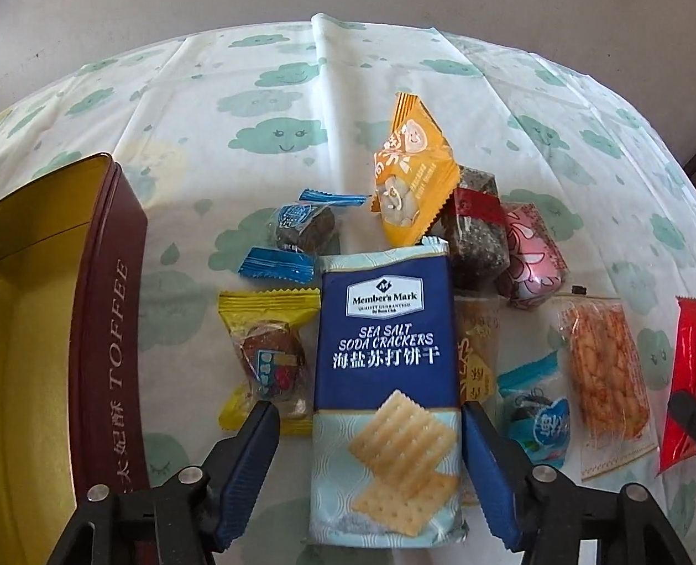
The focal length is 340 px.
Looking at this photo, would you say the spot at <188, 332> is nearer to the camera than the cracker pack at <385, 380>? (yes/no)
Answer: no
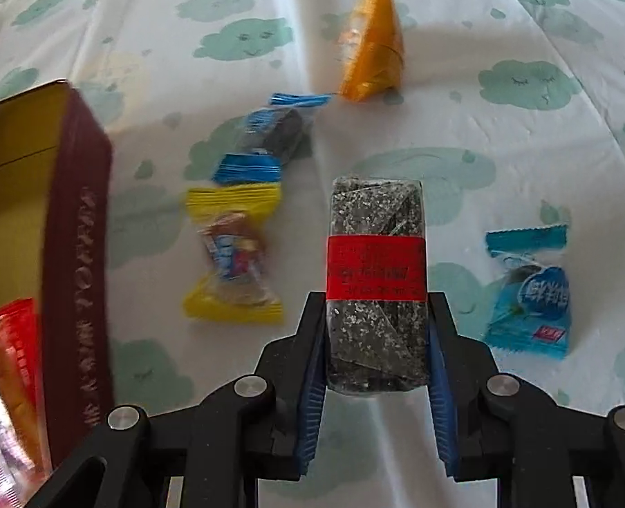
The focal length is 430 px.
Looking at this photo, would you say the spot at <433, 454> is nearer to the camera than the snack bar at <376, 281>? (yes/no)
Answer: no
